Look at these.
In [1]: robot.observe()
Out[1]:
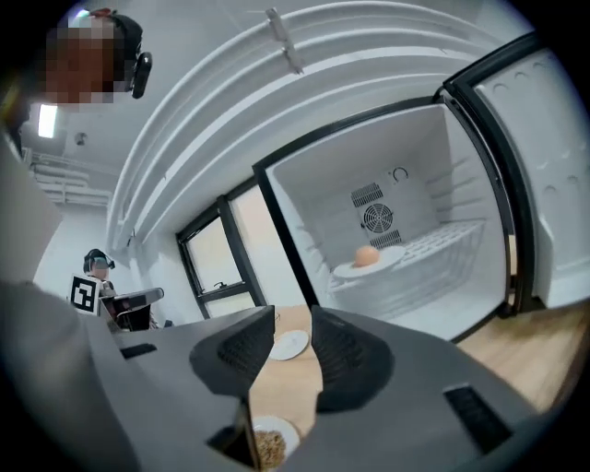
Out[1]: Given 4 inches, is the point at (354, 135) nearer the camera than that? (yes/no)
No
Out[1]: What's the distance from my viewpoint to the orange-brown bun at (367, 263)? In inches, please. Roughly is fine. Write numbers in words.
Ten inches
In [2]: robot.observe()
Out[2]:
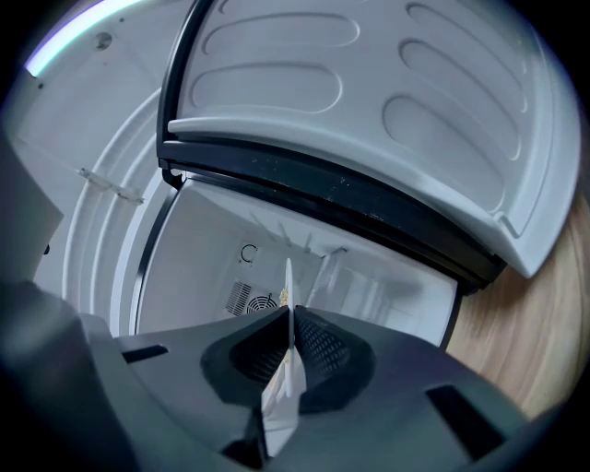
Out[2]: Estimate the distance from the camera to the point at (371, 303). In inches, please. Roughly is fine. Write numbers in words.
Eleven inches
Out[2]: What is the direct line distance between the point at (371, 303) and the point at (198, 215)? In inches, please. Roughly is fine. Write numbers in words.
Fifteen inches
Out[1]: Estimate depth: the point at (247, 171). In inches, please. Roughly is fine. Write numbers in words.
Forty-one inches
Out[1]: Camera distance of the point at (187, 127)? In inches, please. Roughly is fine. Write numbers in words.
Twenty-four inches
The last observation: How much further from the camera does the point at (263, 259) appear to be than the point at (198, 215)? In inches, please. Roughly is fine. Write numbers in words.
Six inches
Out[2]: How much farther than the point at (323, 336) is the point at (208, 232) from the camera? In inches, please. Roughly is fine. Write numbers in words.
Seven inches
